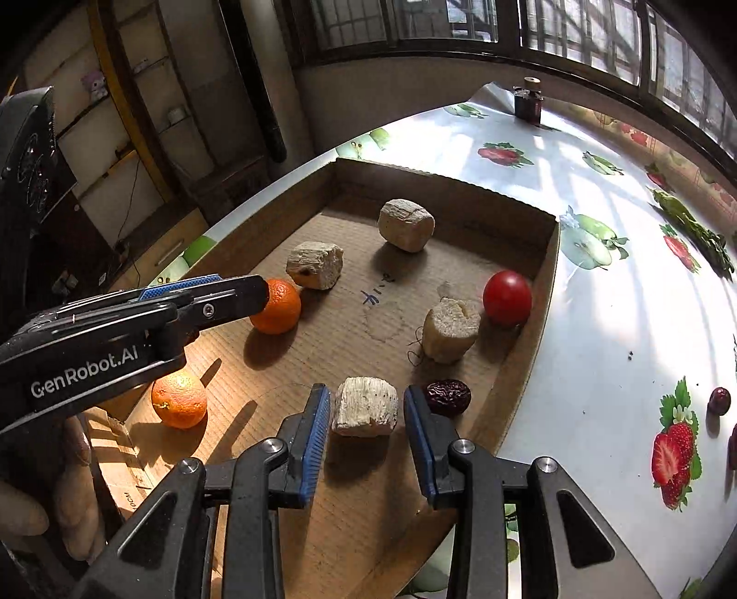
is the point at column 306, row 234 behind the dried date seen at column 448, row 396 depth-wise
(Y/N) Y.
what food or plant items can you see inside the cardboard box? orange fruits, a red tomato, a dark dried date, and pale dried chunks
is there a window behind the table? yes, there's a window with bars behind the table.
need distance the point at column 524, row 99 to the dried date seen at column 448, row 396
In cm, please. 56.6 cm.
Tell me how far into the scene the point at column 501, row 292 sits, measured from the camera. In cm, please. 13.7 cm.
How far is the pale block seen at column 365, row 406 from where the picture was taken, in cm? 11.2 cm.
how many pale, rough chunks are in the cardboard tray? four chunks
